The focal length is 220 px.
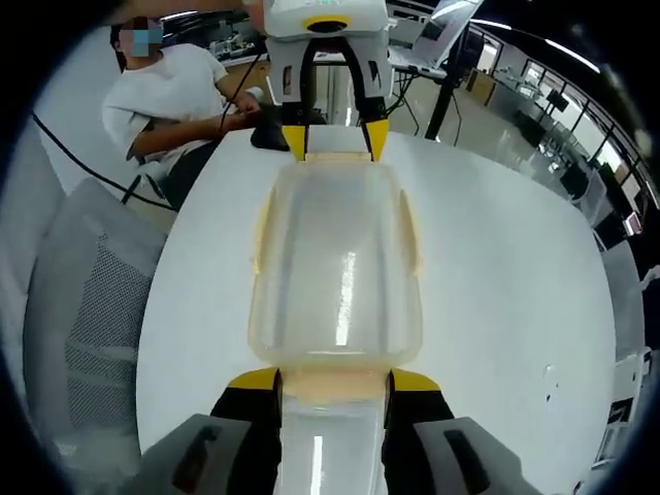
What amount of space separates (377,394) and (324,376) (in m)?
0.03

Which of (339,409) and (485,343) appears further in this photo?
(485,343)

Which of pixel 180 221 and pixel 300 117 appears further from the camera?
pixel 180 221

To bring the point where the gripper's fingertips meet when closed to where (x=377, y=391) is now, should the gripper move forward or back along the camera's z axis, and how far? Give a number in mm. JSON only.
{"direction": "back", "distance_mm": 22}

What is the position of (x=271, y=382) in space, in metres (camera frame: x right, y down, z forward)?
(-0.028, 0.055, 0.089)

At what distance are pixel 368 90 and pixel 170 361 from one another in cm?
33.5

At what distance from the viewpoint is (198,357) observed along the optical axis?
0.620 ft

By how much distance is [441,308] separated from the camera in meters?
0.22

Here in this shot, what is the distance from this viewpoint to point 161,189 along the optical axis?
0.51 meters

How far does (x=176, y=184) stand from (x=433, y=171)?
66.6 centimetres

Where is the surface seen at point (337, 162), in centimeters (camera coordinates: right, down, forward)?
(0.6, -9.7, 18.7)

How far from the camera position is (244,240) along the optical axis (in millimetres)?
250

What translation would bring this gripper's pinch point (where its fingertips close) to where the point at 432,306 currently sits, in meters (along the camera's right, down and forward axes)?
(0.102, -0.009, 0.093)

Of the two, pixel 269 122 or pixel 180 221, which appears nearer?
pixel 180 221

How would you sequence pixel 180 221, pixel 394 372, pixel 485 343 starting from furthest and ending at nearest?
pixel 180 221 → pixel 485 343 → pixel 394 372

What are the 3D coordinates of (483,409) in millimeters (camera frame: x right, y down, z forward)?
(179, 170, 166)

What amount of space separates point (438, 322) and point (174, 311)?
12.06 inches

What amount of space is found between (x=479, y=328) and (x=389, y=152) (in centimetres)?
31.1

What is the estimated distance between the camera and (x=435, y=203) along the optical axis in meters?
0.29

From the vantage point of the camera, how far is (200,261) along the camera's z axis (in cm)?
23.7

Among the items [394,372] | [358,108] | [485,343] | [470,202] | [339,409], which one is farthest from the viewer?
[470,202]

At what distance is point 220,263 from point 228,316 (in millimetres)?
66

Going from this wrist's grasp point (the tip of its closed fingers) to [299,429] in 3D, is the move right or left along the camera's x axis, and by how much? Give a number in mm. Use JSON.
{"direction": "left", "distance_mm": 42}

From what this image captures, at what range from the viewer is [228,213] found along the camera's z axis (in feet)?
0.88

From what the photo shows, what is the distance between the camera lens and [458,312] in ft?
0.71

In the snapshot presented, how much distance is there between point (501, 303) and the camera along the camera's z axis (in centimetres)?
22.2

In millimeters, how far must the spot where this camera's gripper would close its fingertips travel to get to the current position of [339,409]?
95
